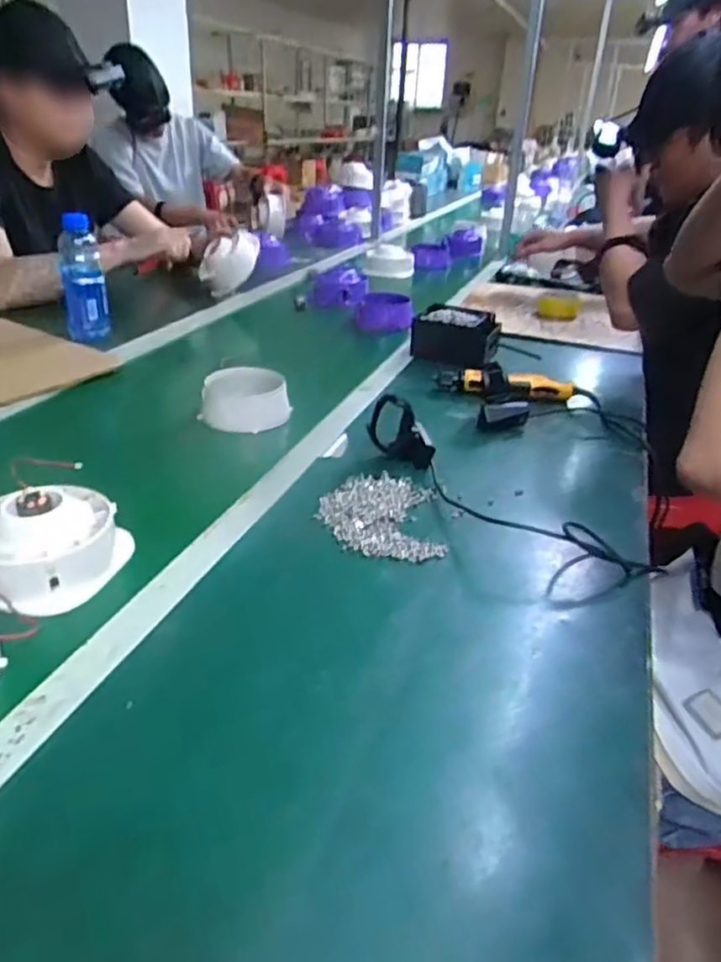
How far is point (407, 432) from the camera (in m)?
0.791
